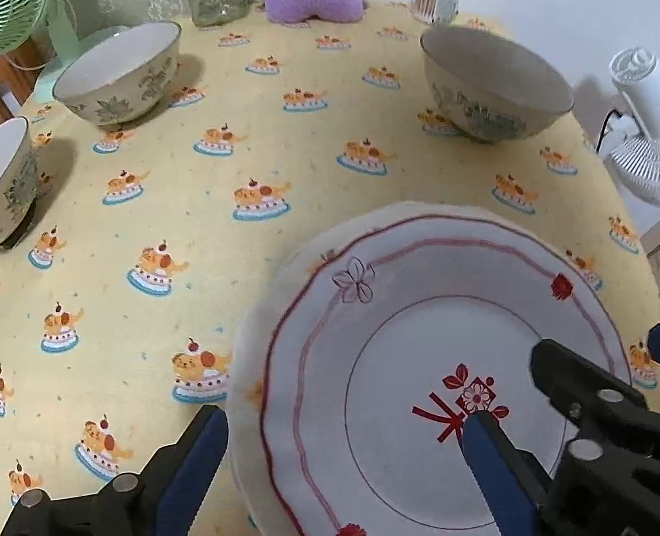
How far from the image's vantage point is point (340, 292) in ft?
0.506

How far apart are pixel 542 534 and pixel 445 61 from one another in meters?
0.315

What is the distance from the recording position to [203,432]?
0.093 metres

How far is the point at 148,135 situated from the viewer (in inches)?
10.89

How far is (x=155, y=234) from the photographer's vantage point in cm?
22.6

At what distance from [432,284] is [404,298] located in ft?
0.053

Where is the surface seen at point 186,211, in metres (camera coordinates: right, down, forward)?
(-0.099, -0.041, 0.234)

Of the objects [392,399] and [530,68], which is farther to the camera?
[530,68]

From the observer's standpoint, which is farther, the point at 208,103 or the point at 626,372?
the point at 208,103

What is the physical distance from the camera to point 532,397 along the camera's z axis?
0.152 metres

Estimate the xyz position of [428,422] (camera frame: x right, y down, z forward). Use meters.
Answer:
(0.045, 0.070, 0.149)

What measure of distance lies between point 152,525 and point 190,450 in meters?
0.027

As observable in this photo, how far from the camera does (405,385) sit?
15.7 cm

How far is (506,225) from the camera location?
0.172m

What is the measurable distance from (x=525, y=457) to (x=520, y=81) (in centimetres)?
30.5

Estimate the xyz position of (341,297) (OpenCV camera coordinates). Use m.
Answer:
(0.005, 0.013, 0.154)

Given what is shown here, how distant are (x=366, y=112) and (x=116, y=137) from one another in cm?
22.8

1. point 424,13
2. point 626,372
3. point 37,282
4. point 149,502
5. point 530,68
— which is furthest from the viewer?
point 424,13

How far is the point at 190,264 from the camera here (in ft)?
0.705

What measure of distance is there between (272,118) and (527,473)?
0.292 meters

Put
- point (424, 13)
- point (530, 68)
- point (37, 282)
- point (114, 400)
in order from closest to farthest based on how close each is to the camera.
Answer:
point (114, 400) < point (37, 282) < point (530, 68) < point (424, 13)

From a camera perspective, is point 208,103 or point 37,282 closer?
point 37,282

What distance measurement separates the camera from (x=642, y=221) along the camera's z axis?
883mm
